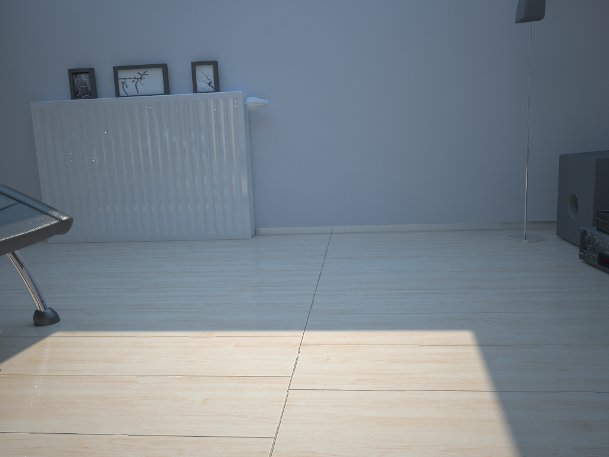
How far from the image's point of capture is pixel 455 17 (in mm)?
2738

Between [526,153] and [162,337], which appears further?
[526,153]

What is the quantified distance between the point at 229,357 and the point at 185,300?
56cm

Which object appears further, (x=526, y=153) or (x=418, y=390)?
(x=526, y=153)

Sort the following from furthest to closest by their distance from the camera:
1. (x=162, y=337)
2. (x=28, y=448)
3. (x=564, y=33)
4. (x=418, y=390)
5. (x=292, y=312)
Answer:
1. (x=564, y=33)
2. (x=292, y=312)
3. (x=162, y=337)
4. (x=418, y=390)
5. (x=28, y=448)

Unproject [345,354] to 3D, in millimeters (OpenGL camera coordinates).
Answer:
(104, -317, -1324)

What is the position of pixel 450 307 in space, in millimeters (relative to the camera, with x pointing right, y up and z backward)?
(457, -246, -1649)

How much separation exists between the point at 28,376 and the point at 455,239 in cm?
204

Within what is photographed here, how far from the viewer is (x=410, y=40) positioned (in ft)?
9.12

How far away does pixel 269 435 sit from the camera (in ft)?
3.21

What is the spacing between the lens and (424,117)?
9.32 ft

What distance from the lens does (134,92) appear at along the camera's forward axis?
293cm

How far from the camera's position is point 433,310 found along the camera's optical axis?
5.34ft

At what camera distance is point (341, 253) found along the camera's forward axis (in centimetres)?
248

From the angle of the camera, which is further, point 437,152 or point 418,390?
point 437,152

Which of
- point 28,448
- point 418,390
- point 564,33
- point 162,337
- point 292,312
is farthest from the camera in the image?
point 564,33

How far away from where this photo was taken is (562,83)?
8.99ft

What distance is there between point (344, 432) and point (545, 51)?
8.09ft

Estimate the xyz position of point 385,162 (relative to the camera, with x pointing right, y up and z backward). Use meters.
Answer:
(0.45, 0.36, -2.90)

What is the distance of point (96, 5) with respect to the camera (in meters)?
2.91

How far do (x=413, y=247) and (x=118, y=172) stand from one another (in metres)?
1.66

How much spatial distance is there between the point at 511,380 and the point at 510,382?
12 millimetres

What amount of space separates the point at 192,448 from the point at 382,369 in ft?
1.58
